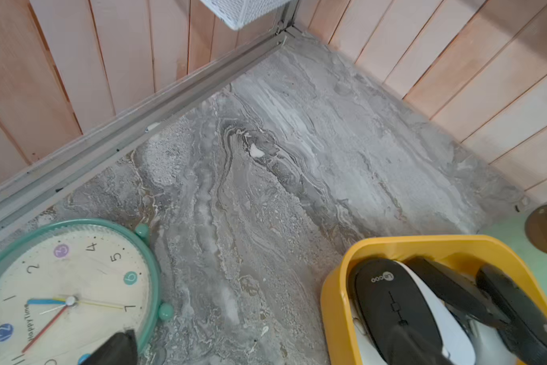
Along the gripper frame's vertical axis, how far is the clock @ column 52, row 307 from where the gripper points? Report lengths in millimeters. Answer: It's 72 mm down.
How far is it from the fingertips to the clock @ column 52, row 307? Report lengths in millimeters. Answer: The clock @ column 52, row 307 is 184 mm away.
